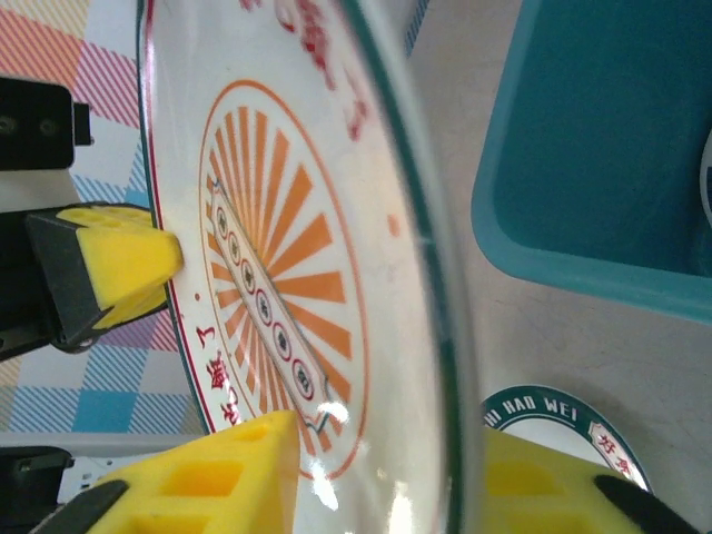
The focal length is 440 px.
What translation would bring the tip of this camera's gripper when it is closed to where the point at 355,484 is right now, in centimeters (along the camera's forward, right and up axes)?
(-0.2, -0.1, -1.0)

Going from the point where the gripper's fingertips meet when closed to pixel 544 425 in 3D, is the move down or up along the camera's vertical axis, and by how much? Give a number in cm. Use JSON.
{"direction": "down", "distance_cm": 9.4}

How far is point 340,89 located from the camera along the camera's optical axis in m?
0.07

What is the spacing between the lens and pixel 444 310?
0.185 feet

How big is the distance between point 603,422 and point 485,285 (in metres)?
0.18

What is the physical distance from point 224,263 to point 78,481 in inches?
17.04

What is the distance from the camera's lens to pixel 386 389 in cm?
7.3

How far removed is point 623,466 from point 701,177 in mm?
197

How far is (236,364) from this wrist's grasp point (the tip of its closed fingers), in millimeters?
81

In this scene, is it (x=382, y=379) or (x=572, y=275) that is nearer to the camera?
(x=382, y=379)

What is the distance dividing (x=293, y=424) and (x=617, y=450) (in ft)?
1.00

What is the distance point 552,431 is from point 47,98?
402 mm

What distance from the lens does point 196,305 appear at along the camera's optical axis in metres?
0.18

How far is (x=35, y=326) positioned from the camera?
20.5cm

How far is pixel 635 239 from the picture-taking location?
27.5 centimetres

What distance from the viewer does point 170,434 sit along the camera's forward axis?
79.8cm

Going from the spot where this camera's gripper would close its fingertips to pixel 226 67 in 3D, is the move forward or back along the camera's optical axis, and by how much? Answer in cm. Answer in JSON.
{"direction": "forward", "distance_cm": 2.1}

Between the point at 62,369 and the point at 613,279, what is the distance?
2.540ft

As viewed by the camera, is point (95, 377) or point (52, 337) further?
point (95, 377)

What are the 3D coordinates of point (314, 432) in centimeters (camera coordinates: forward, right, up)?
(11.1, -0.9, -4.2)

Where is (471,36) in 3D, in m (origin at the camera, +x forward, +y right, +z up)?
(0.554, 0.154, 0.297)

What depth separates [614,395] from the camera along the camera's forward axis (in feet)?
1.05

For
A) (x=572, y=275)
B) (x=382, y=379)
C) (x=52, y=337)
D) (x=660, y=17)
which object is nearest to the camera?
(x=382, y=379)

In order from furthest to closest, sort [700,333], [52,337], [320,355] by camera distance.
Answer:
[700,333], [52,337], [320,355]

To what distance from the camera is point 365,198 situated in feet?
0.22

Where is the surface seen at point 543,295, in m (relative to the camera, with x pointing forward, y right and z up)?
(0.390, 0.173, -0.024)
